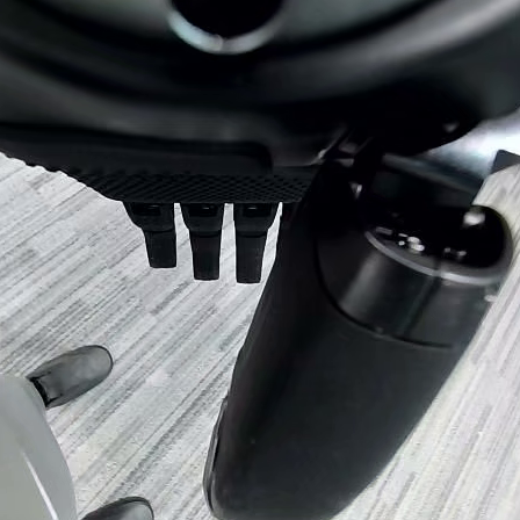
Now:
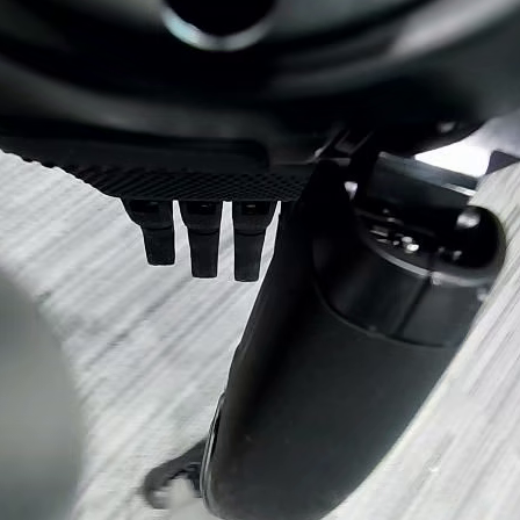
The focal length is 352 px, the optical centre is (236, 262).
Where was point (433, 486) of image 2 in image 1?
[481, 446]
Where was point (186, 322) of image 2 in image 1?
hidden
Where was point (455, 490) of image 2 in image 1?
[495, 449]
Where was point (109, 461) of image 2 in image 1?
hidden
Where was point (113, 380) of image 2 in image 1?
hidden
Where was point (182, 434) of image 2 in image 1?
hidden
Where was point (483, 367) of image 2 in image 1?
[509, 350]
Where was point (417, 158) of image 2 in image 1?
moved
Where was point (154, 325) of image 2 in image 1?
hidden
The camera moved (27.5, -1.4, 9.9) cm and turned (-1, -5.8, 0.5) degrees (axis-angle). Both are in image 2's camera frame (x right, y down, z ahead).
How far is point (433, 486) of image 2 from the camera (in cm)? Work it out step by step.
In image 1: (481, 446)
Lens distortion: small
Corrected for the turn = (481, 446) rotated by (1, 5.8, -0.5) degrees = (537, 450)
Disparity in x = 537 - 433 = 104 px
Pixels from centre = 537 - 236 = 301 px
Depth = (focal length * move right - pixels from centre * move ahead) / disparity = (352 * 27.5 - 301 * 9.9) / 104 = (9680 - 2979.9) / 104 = 6700.1 / 104 = 64.4 cm
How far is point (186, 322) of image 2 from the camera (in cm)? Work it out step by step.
In image 1: hidden, so can't triangulate
Depth ~ 55.7 cm
